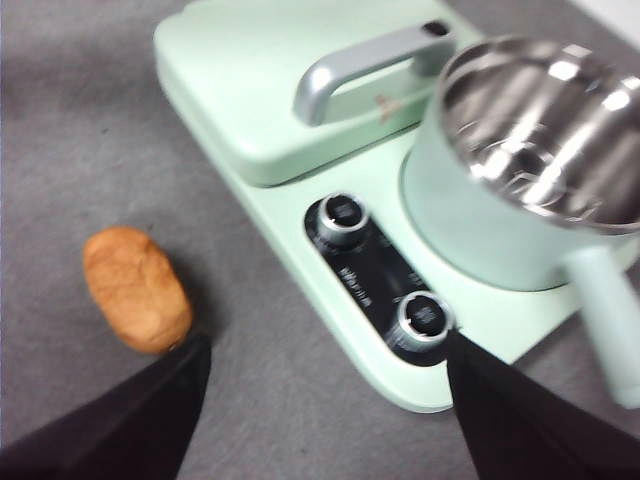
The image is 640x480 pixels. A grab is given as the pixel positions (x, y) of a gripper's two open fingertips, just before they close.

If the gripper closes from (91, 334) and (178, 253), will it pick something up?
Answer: Yes

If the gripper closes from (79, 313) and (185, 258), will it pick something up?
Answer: Yes

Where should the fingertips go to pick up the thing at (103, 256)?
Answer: [[88, 323], [191, 273]]

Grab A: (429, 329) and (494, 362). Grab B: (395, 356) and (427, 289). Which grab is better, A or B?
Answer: B

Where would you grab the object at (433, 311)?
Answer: [[385, 295], [452, 356]]

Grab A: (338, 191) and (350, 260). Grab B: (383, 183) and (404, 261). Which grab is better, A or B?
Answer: A

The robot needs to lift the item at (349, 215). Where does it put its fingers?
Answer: [[328, 183], [358, 268]]

